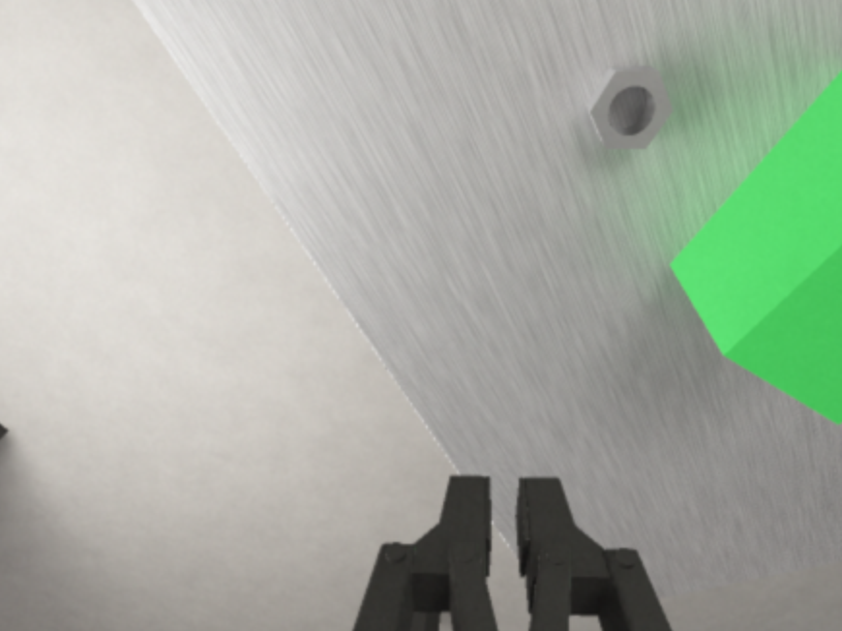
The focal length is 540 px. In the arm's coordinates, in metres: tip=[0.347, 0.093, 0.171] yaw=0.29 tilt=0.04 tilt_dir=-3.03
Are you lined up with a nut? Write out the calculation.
Nut: at (647, 119)
Going straight down, the gripper lands at: (504, 282)
Error right in the image ≈ 0.049 m
Error up in the image ≈ 0.073 m
Image right, in the arm's axes = (cos(yaw), sin(yaw)) = (cos(0.29), sin(0.29)) = (0.958, 0.286)
Image up, in the arm's axes = (-sin(yaw), cos(yaw)) = (-0.286, 0.958)
Move = error right × image right + error up × image up = 0.049 × (0.958, 0.286) + 0.073 × (-0.286, 0.958) = (0.026, 0.084) m
New position = tip + move = (0.347, 0.093) + (0.026, 0.084) = (0.373, 0.177) m
Distance to move = √(0.026² + 0.084²) = 0.088 m
Lined up (within 0.02 m)? 0.088 ≥ 0.02, so no
